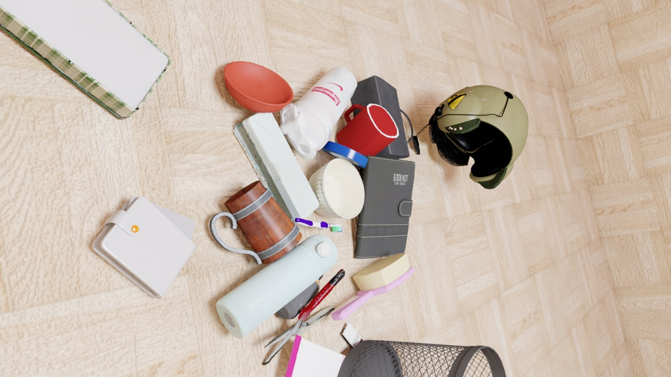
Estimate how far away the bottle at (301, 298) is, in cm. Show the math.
Edges: (275, 315), (319, 280)
Physical size: about 9.4 cm
Apparent size = sqrt((319 - 275)^2 + (315 - 280)^2) = 56 px
Focal length: about 480 px
Depth = focal length * physical size / apparent size = 480 * 9.4 / 56 = 80.6 cm
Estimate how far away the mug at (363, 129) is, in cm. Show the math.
Edges: (336, 135), (398, 135)
Physical size: about 12.9 cm
Apparent size = 398 - 336 = 62 px
Depth = focal length * physical size / apparent size = 480 * 12.9 / 62 = 99.9 cm
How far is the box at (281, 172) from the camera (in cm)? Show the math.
Edges: (249, 116), (306, 218)
Physical size: about 20.2 cm
Apparent size = sqrt((306 - 249)^2 + (218 - 116)^2) = 117 px
Depth = focal length * physical size / apparent size = 480 * 20.2 / 117 = 82.9 cm
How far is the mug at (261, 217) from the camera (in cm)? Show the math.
Edges: (230, 196), (278, 259)
Physical size: about 12.3 cm
Apparent size = sqrt((278 - 230)^2 + (259 - 196)^2) = 79 px
Depth = focal length * physical size / apparent size = 480 * 12.3 / 79 = 74.7 cm
